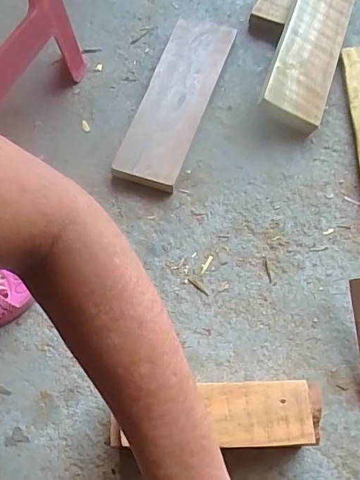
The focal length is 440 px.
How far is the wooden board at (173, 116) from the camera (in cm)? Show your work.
Opposite edges: (207, 22), (140, 184)
True size ≈ 23.5 cm
Size in the image = sqrt((207 - 140)^2 + (184 - 22)^2) = 175 px
Distance from the camera = focal length * true size / size in the image = 440 * 23.5 / 175 = 59.1 cm
